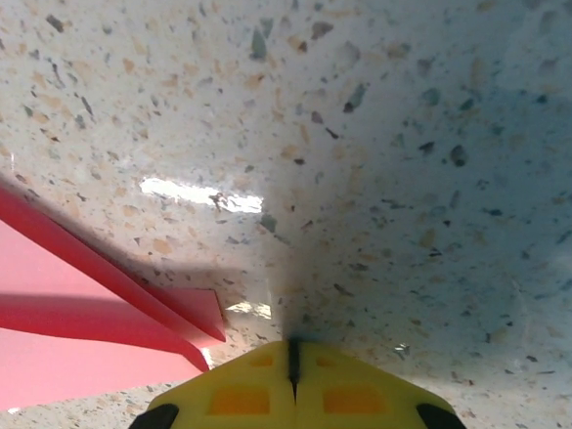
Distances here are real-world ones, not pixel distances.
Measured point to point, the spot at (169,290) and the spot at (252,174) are 41 mm apart.
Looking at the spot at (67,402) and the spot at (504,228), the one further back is the spot at (67,402).
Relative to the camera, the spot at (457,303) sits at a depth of 73 mm.
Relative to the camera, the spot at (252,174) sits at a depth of 69 mm.
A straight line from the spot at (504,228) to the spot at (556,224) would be 8 mm long.
